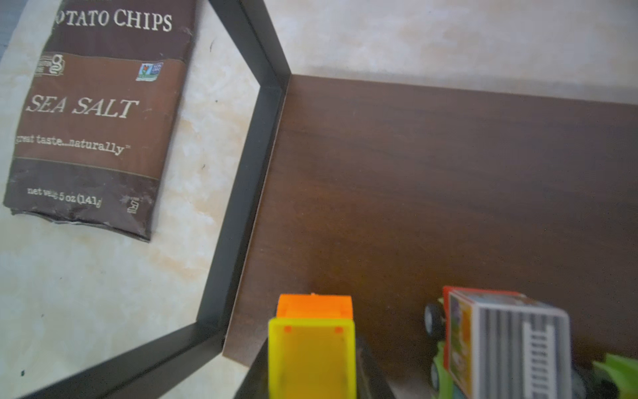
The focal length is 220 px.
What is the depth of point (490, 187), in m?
0.113
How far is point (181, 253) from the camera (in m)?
0.182
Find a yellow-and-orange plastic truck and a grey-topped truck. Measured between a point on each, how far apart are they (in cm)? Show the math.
Yellow-and-orange plastic truck: pixel (313, 331), depth ≈ 7.2 cm
Grey-topped truck: pixel (510, 341), depth ≈ 7.1 cm
Difference across the image ≈ 6.3 cm
Depth difference = 7.2 - 7.1 = 0.1 cm
Distance = √(difference across the image² + depth difference²) = √(6.3² + 0.1²) = 6.3 cm
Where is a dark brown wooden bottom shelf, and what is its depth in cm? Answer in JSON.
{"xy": [414, 173], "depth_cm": 12.1}
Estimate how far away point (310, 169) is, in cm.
13.2
